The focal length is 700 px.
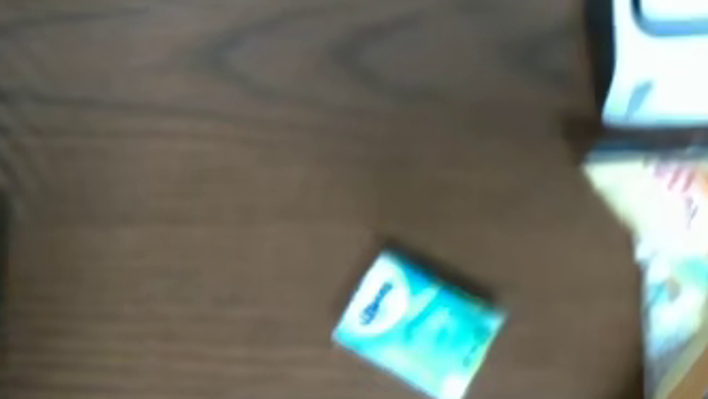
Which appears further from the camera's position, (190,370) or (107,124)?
(107,124)

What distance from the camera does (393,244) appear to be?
0.396m

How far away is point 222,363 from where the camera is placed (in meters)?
0.383

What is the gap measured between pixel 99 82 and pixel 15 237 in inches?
4.18

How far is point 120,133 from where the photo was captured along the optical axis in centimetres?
43.6

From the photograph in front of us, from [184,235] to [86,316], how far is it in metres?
0.069

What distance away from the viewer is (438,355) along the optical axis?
13.54 inches

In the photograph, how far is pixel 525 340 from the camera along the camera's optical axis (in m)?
0.370

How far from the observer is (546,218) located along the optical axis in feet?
1.283

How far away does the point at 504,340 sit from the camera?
371 mm

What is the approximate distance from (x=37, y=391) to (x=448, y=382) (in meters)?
0.224

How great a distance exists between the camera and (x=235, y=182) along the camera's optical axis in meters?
0.418

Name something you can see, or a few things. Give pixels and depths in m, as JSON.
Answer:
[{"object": "box", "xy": [416, 325], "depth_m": 0.349}]

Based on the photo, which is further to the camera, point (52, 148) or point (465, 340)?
point (52, 148)

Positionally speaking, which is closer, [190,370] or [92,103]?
[190,370]

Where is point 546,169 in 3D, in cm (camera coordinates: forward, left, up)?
(40.1, -11.4, 1.7)

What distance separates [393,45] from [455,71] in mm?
42

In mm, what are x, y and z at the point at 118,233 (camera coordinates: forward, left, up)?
(414, 135, -20)
